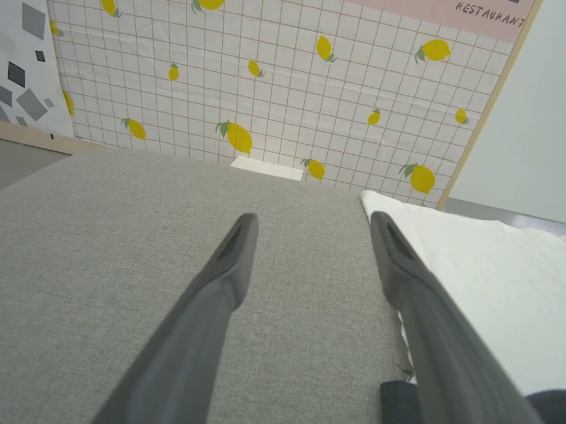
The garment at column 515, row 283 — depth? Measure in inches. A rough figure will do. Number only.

11

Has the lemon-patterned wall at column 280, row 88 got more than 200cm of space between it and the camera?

no

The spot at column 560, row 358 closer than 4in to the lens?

no

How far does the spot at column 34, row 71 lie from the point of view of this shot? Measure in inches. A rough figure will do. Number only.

36

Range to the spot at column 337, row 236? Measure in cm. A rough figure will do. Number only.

32

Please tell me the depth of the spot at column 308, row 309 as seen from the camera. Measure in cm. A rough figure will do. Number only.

23

